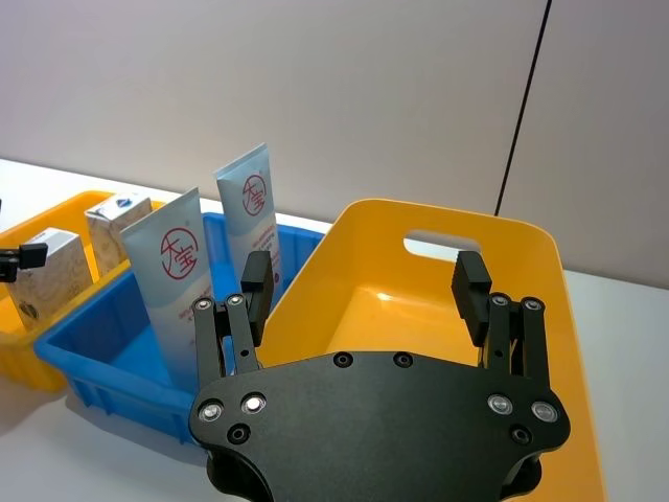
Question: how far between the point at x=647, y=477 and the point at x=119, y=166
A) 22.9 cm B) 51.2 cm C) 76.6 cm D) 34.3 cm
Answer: C

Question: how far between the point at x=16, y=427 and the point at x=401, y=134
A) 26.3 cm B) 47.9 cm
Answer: B

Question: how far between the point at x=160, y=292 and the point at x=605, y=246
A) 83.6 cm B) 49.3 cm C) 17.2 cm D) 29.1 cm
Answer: B

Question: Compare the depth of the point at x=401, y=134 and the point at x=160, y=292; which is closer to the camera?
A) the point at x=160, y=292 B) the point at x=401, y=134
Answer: A

